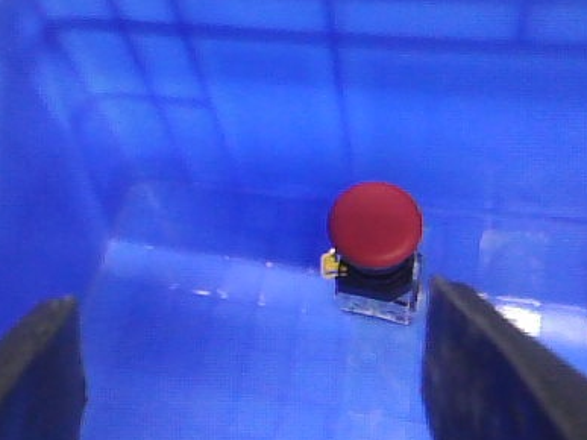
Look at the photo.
Follow the gripper's pointing line: does it get within 4 centimetres of the crate at pixel (131, 126)?

nope

How far forward along the gripper's pointing direction does the crate at pixel (131, 126) sit relative to the gripper's fingertips? Reply in plain English.

Looks like 25.6 centimetres.

